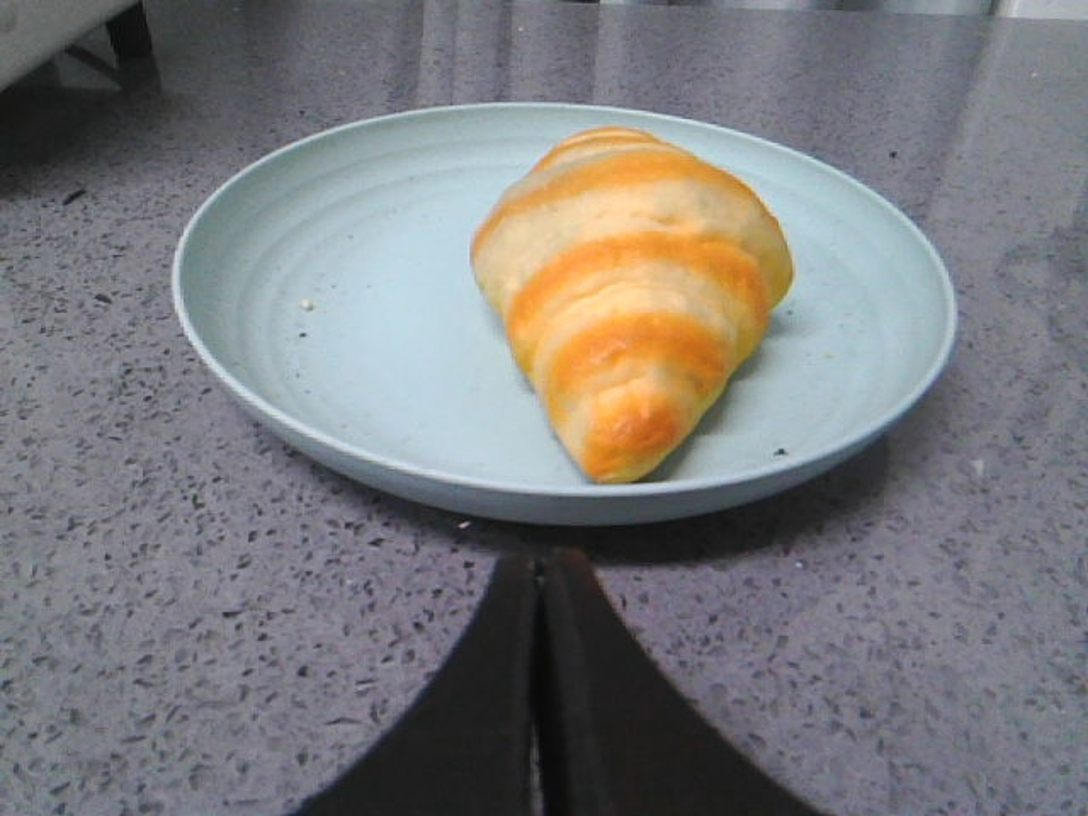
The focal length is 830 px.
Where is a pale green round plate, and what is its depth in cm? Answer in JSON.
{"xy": [305, 308], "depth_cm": 23.6}
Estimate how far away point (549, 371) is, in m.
0.191
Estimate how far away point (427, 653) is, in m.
0.154
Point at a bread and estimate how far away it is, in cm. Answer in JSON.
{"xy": [633, 293], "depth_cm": 18.8}
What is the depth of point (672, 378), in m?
0.181
